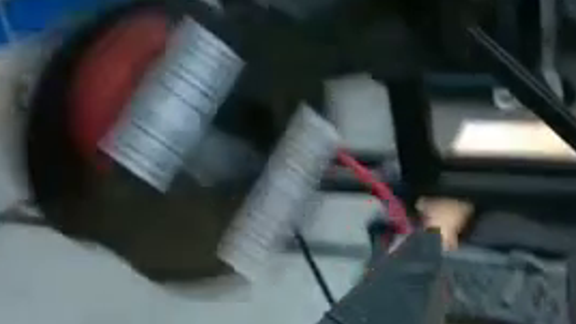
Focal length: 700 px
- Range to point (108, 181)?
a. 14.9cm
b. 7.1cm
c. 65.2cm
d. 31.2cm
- a
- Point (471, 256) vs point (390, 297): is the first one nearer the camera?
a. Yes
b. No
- b
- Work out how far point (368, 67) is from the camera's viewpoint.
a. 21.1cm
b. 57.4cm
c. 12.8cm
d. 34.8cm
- a
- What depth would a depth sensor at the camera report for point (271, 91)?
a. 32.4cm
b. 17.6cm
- b
